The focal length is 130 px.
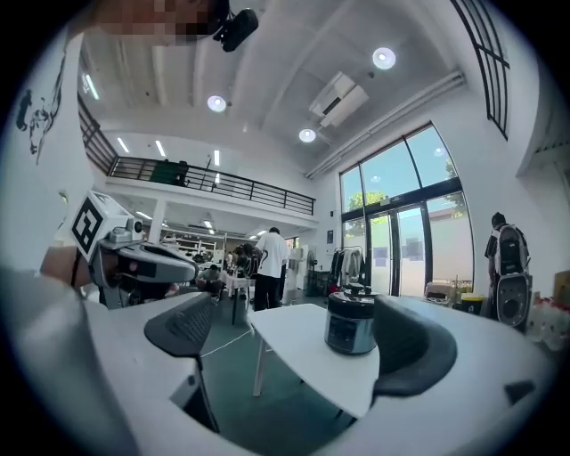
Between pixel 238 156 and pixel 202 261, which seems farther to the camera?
pixel 238 156

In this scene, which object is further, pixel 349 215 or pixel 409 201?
pixel 349 215

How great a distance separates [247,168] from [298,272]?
5.896 meters

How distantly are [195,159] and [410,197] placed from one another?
905.4cm

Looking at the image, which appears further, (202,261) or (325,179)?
(325,179)

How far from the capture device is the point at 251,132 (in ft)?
18.939

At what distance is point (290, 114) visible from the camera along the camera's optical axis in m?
4.676

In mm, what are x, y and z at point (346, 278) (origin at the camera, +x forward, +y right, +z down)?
(4418, 2118, 1687)

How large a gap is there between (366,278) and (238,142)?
8110mm

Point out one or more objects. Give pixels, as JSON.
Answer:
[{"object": "rice cooker", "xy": [349, 325]}]

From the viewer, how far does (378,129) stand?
3.592 m

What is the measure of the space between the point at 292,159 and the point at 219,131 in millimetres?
4033

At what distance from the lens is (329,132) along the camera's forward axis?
200.56 inches

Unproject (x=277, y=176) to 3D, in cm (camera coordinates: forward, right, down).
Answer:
(656.6, -46.4, -277.3)

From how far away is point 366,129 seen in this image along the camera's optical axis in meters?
3.787

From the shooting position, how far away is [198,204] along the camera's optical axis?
15.418 feet

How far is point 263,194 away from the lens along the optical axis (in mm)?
6068

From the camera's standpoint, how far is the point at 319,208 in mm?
6846
